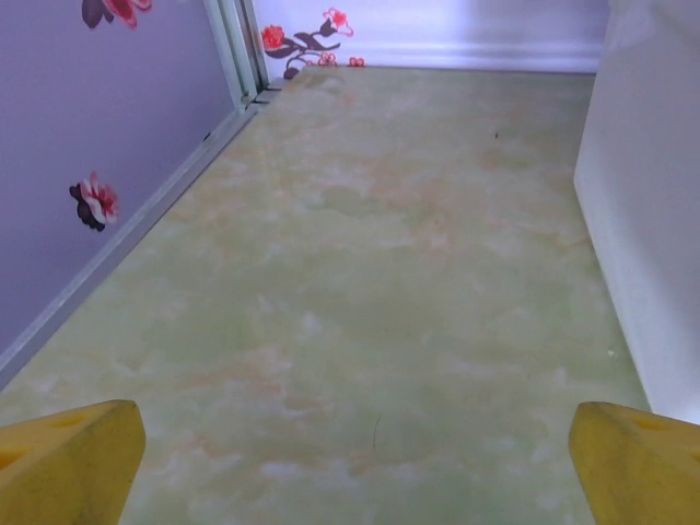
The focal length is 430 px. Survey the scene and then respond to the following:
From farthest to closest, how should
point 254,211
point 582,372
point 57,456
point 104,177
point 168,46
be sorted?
point 168,46
point 104,177
point 254,211
point 582,372
point 57,456

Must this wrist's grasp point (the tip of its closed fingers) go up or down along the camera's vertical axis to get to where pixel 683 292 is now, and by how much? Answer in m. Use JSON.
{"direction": "up", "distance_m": 0.020}

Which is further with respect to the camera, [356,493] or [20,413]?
[20,413]

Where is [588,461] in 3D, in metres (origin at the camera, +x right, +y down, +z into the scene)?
(0.049, 0.041, 0.087)

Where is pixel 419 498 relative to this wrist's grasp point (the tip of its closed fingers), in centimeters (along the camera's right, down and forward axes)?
(2.4, 5.6, 5.9)

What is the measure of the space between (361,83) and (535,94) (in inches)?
6.15

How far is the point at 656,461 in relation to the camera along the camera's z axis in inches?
2.71

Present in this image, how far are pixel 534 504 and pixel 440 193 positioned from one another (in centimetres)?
18.4

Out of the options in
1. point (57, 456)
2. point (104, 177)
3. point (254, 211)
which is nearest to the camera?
point (57, 456)

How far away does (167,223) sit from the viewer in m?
0.28

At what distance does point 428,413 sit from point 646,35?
171 millimetres

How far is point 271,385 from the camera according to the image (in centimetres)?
19.3

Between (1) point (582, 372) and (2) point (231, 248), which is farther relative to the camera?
(2) point (231, 248)

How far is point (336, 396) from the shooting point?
0.610ft

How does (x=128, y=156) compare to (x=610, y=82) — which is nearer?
(x=610, y=82)

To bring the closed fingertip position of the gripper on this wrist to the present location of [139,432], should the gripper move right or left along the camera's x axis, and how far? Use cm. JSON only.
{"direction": "left", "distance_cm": 4.7}

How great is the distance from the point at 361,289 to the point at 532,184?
5.43 inches

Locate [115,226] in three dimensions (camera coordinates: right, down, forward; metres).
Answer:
(-0.190, -0.029, 0.346)

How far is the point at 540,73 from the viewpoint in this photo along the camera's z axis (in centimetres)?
39.0

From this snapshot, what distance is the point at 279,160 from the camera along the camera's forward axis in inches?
12.84

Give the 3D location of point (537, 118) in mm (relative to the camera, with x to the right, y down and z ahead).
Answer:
(147, -112, 334)

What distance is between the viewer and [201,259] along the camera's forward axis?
0.838ft

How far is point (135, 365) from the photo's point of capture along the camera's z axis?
207 millimetres

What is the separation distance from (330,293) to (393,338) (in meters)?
0.04

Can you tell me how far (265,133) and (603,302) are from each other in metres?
0.28

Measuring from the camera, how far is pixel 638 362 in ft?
0.57

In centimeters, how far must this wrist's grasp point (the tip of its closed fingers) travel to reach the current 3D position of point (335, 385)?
9.8
